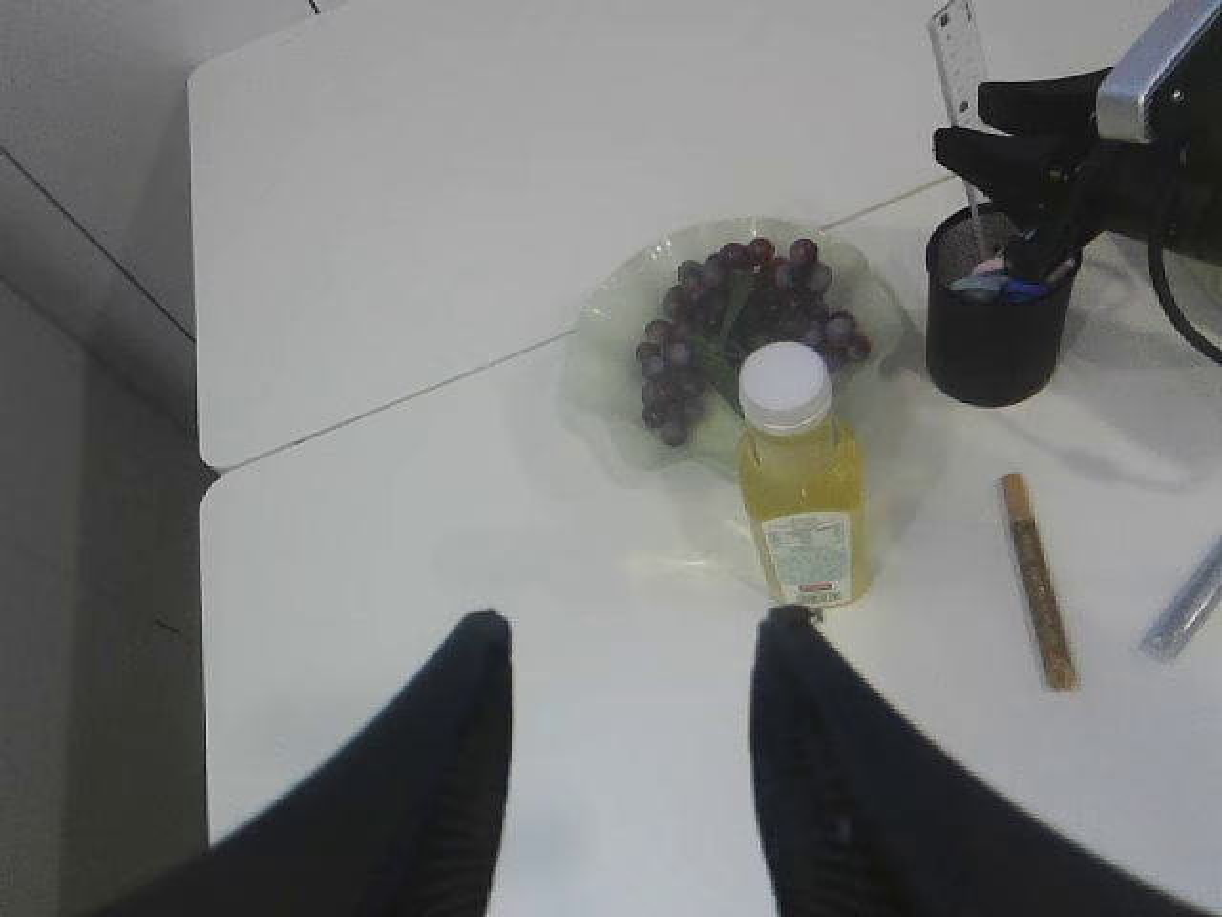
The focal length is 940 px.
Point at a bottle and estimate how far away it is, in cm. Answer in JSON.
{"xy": [799, 453], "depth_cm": 43.4}
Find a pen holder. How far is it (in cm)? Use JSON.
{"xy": [990, 352], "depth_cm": 56.3}
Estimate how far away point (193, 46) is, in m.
1.08
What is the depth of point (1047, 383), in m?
0.61
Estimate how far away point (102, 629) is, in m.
1.13
